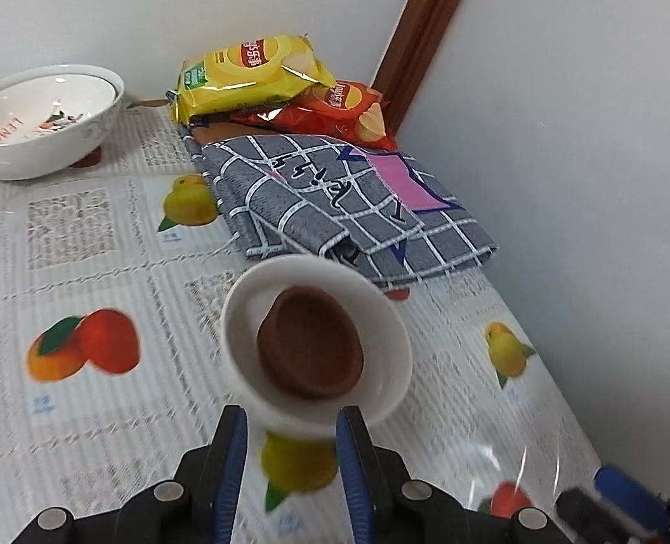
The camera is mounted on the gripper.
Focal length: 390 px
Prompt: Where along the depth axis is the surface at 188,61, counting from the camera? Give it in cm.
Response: 41.7

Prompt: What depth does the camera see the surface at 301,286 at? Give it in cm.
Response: 24.5

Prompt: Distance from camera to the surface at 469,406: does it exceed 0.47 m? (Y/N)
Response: N

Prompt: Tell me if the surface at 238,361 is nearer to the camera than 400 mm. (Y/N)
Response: Y

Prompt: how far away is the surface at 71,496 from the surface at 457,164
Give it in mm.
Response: 631

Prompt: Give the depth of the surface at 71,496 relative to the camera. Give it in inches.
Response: 6.2

